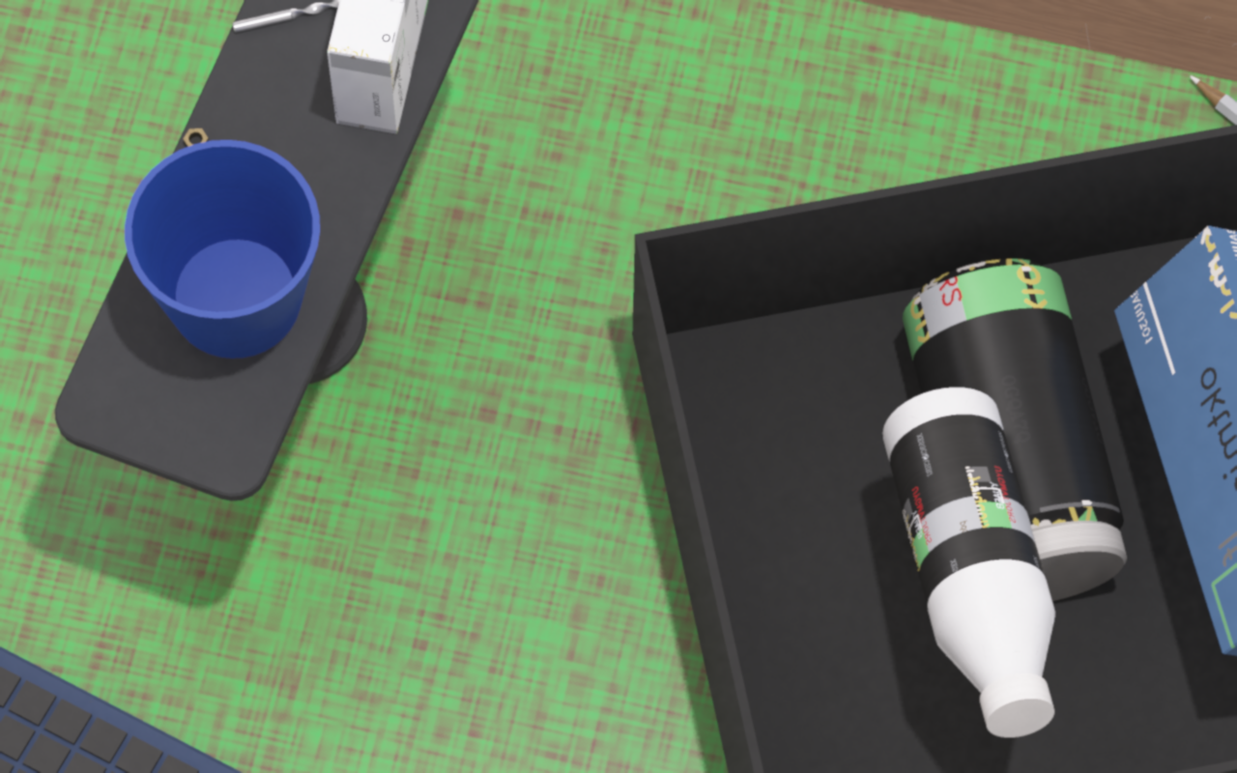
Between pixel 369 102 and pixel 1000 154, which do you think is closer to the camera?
pixel 369 102

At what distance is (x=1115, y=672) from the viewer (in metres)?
1.979

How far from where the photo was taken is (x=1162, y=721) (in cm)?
197.0

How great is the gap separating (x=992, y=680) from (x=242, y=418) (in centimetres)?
34.7

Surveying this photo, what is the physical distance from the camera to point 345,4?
185.6 cm

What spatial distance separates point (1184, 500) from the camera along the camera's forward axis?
1921 mm

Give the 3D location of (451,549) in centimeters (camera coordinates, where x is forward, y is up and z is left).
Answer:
(200.3, -7.7, 7.9)

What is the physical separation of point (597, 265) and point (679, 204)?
0.169 ft

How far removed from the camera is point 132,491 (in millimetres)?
2013

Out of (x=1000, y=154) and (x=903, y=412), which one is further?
(x=1000, y=154)

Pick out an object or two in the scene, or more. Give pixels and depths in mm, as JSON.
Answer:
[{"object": "cup", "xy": [225, 243], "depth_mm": 1888}]

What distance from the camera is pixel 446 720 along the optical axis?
1.971 metres

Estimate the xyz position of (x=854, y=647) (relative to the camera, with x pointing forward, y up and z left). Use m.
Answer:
(1.983, -0.122, -0.111)

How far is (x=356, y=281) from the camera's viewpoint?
2.047 metres

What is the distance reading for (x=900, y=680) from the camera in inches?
77.83

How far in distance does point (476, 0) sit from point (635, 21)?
0.181m

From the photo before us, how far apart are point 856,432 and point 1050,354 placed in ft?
0.369
